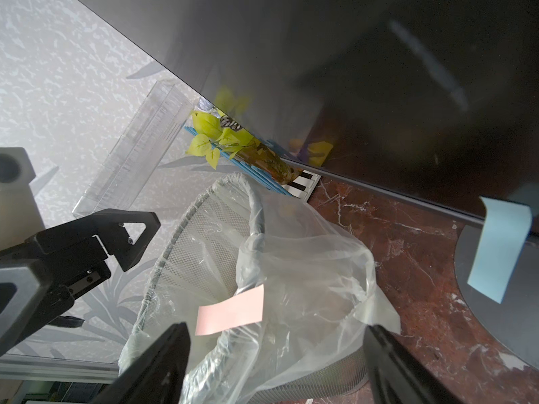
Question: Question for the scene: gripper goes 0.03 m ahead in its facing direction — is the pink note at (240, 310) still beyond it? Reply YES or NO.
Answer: YES

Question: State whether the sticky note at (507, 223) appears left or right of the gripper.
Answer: right

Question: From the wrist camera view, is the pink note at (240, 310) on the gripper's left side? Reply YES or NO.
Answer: YES

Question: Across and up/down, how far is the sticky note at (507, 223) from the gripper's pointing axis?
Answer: 5.1 in to the right, 0.9 in up

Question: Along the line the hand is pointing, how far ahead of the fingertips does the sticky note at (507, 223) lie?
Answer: 1.8 in

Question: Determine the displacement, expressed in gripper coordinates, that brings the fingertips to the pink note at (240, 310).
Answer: 1.0 in to the left, 1.7 in down, 1.8 in forward

